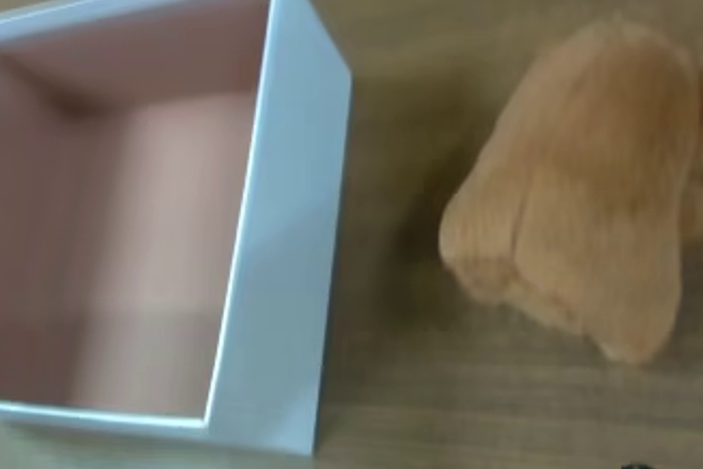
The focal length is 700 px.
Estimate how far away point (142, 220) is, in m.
0.382
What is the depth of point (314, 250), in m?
0.306
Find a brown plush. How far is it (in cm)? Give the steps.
Location: (583, 201)
Opposite edges: (537, 319), (660, 34)
Size in the image = sqrt((660 - 537)**2 + (319 - 34)**2) = 310 px
True size ~ 10.0 cm
Distance from the camera = focal length * true size / size in the image = 700 * 10.0 / 310 = 22.6 cm
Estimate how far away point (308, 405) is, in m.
0.295
